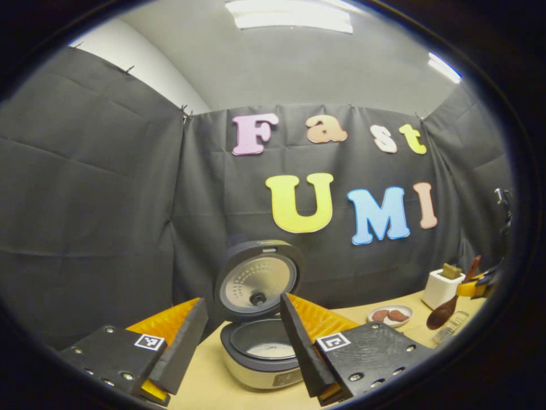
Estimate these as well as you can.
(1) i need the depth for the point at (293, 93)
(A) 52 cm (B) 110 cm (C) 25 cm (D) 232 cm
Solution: D
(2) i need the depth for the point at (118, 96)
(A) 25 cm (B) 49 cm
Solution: B
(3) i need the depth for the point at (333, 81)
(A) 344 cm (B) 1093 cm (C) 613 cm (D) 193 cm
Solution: D
